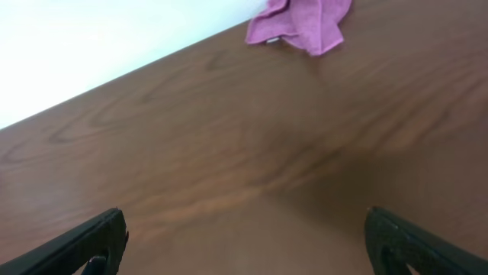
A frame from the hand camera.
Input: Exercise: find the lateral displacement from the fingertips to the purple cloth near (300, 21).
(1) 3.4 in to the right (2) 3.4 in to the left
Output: 1
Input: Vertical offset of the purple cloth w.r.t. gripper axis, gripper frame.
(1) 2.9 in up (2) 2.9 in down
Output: 1
